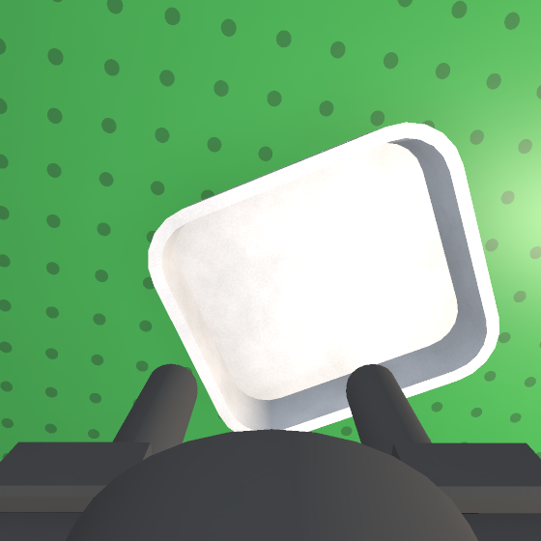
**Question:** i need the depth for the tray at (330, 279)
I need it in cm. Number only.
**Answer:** 21

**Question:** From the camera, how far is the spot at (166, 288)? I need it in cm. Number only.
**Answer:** 18

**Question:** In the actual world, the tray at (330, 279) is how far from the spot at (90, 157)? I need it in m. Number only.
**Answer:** 0.15

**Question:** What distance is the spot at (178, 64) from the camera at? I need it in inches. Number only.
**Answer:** 7

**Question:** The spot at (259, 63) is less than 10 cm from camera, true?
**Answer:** no

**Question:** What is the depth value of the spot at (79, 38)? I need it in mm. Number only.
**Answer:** 177

